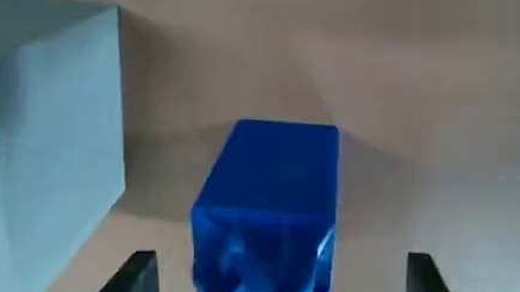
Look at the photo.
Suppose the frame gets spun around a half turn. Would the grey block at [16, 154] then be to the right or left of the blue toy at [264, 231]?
right
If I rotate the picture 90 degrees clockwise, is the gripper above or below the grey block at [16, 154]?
below
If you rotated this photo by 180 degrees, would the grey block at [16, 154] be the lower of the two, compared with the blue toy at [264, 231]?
yes
